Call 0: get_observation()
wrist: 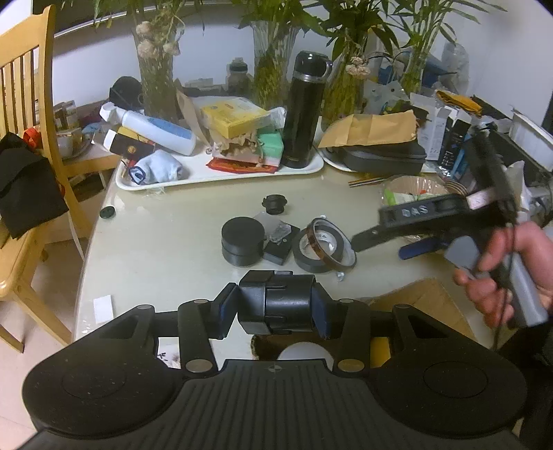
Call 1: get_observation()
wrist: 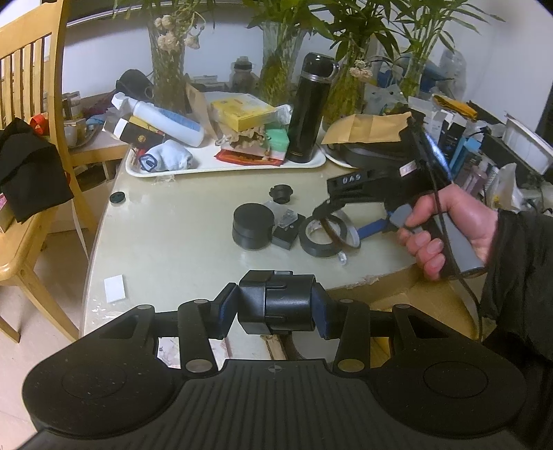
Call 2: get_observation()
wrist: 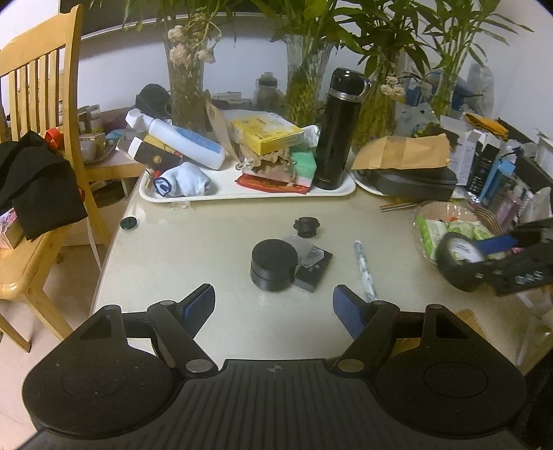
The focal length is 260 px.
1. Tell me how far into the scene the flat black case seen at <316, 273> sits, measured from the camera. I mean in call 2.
0.333 metres.
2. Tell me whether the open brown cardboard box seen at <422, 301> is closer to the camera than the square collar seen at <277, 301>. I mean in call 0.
No.
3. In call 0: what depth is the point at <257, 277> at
0.144 metres.
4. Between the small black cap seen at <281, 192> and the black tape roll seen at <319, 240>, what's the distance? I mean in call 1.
0.101 metres.
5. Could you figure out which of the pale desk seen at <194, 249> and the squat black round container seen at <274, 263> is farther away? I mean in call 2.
The pale desk.
